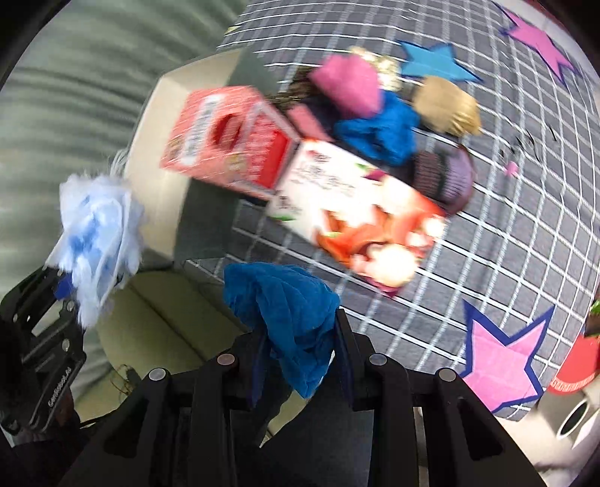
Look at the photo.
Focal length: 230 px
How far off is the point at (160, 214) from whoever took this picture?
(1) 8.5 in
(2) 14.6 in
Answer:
2
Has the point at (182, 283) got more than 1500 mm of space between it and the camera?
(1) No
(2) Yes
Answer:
1
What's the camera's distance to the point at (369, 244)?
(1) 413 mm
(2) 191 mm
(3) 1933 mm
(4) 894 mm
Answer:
2
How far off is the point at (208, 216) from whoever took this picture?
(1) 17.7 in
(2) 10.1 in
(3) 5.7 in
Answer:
2
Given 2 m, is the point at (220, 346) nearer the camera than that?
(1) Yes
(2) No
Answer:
1
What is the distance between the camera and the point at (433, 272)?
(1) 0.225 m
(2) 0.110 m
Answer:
1
